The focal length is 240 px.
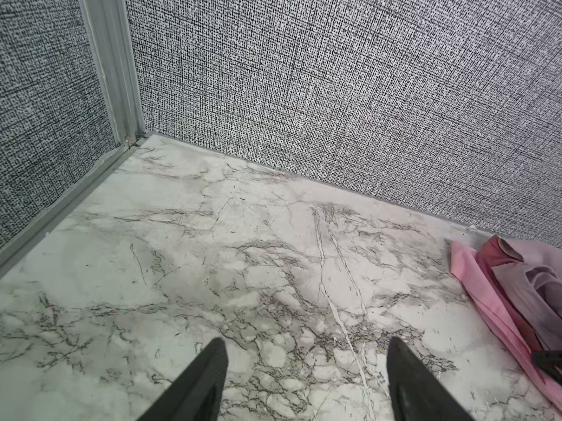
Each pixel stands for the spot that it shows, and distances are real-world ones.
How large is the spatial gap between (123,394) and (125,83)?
0.457 m

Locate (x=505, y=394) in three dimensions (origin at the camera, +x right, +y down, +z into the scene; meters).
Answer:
(0.307, 0.236, 0.285)

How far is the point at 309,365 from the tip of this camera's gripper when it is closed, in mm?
210

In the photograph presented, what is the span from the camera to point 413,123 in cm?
45.7

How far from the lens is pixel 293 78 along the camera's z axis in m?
0.437

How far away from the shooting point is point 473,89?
0.405m

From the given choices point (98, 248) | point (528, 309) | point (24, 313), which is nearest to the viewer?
point (24, 313)

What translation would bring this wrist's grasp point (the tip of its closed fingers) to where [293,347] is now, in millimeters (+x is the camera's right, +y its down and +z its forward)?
(8, 99, 183)

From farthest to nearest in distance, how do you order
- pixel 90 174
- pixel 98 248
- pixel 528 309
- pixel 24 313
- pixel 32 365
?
pixel 90 174 → pixel 528 309 → pixel 98 248 → pixel 24 313 → pixel 32 365

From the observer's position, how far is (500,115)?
0.425 m

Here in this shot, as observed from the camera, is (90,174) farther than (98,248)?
Yes

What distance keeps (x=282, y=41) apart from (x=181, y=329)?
0.426m

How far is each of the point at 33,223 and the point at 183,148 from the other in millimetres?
232

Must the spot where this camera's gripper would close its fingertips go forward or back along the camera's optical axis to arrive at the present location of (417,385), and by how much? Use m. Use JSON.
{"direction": "back", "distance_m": 0.028}

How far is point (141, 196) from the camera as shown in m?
0.377

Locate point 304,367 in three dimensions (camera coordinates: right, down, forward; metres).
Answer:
(0.028, 0.168, 0.263)

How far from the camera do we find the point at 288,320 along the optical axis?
295mm

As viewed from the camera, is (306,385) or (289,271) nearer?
(306,385)

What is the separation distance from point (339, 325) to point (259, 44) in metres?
0.435

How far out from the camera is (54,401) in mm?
213

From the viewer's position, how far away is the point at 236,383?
242 millimetres

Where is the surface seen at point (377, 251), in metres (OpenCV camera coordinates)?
(0.177, 0.071, 0.412)

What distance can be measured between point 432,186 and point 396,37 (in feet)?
1.038

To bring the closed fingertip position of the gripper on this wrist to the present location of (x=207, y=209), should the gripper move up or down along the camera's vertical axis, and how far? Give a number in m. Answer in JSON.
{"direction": "up", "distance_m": 0.053}

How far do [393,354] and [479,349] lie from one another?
15.21 inches

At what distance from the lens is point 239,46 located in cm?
41.7
